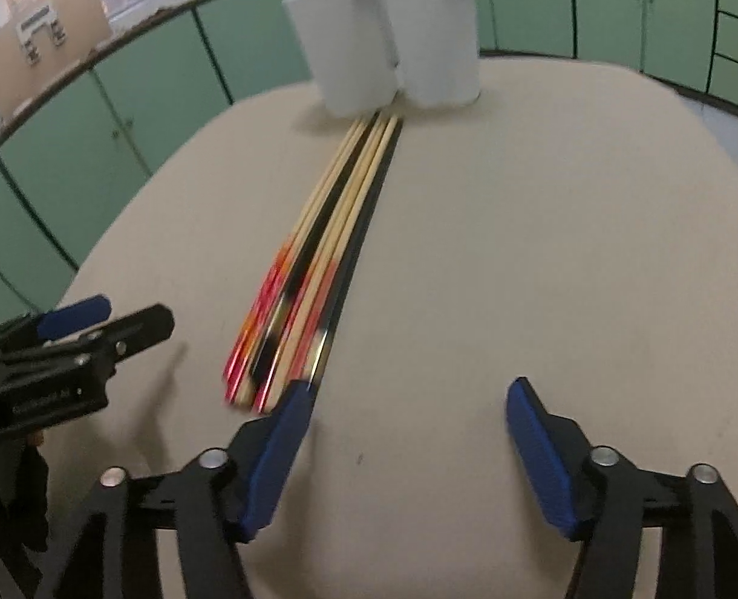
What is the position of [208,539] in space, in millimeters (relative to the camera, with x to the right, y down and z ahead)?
(-31, 45, 54)

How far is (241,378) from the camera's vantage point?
0.504ft

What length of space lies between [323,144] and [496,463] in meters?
0.26

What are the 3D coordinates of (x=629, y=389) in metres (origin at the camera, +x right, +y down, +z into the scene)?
(0.093, 0.034, 0.108)

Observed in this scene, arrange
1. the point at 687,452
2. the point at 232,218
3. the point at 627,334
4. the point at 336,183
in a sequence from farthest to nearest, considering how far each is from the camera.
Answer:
the point at 232,218
the point at 336,183
the point at 627,334
the point at 687,452

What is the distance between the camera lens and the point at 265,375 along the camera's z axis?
0.495 feet

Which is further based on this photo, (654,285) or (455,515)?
(654,285)

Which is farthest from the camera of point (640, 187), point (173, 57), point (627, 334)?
point (173, 57)

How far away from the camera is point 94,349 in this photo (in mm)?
124

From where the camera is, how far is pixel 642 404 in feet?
0.34

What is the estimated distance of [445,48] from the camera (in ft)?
0.75

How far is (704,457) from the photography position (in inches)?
3.17

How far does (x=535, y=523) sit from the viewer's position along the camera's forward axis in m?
0.09

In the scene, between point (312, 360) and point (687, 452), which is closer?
point (687, 452)

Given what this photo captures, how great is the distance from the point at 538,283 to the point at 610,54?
6.449ft

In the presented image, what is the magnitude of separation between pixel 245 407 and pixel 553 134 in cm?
24.8

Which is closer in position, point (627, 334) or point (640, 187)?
point (627, 334)

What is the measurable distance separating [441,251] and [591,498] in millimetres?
132

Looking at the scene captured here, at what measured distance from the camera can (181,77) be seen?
1055mm

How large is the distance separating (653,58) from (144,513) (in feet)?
6.86

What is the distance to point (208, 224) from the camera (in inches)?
9.96

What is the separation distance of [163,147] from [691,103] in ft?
7.53

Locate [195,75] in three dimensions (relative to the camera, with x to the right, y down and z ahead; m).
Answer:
(-0.674, -0.816, 1.089)
